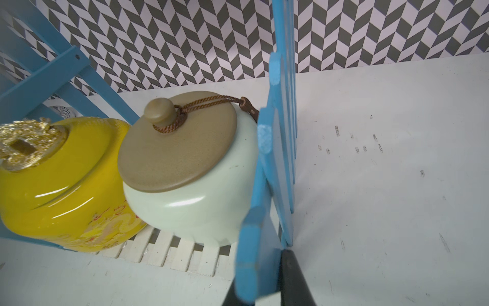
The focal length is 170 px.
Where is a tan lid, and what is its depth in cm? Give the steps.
Position in the image: (162, 161)
Opposite edges: (142, 190), (212, 92)
Apparent size = sqrt((212 - 142)**2 + (190 - 92)**2) = 120 px
Real size ~ 9.1 cm
Depth = focal length * real size / apparent size = 170 * 9.1 / 120 = 12.9 cm
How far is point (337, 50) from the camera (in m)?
0.333
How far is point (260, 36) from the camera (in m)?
0.326
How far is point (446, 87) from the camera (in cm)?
28.6
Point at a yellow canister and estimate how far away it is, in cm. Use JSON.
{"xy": [63, 204], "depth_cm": 14.2}
